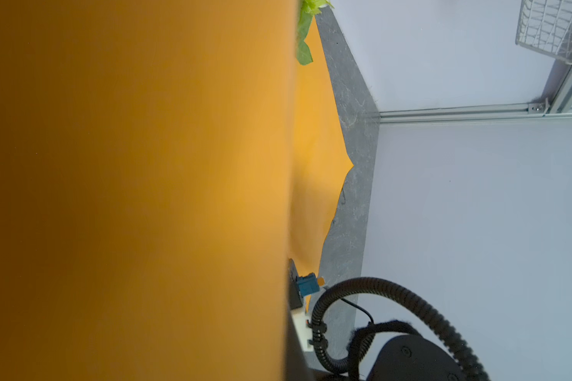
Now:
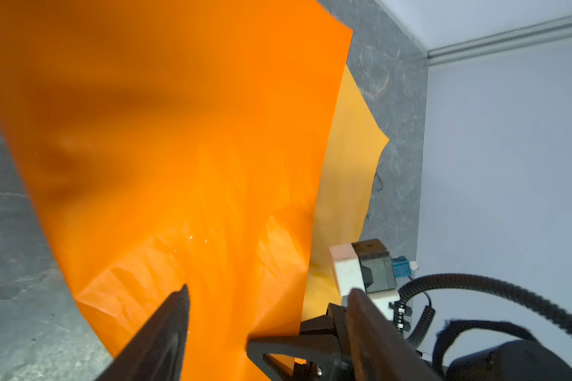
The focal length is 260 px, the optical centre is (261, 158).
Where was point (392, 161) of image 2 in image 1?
[352, 185]
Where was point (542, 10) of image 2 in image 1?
[457, 97]
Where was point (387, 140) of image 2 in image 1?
[352, 165]
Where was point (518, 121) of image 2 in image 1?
[439, 173]
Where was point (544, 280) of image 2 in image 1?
[453, 301]
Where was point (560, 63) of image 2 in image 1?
[466, 137]
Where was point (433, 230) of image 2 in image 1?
[375, 256]
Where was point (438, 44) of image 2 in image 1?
[387, 109]
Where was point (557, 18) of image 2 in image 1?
[465, 105]
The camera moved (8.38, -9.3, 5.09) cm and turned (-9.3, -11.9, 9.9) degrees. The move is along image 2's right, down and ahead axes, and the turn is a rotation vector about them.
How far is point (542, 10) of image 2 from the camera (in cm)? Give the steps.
Match in image 1: (457, 97)
Lens distortion: small, but non-square pixels can throw off triangulation
Depth: about 48.7 cm
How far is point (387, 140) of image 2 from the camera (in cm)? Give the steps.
Match in image 1: (352, 165)
Lens distortion: small
Without the rotation = (352, 165) rotated by (9.3, 11.9, -9.9) degrees = (416, 98)
Parallax in y = 98 - 140 = -42 px
Pixels from centre = 98 - 158 = -60 px
Depth = (focal length * move down - pixels from centre * move ahead) / parallax = (260 * (-9.3) - (-60) * 5.09) / (-42) = (-2418 - (-305.4)) / (-42) = -2112.6 / (-42) = 50.3 cm
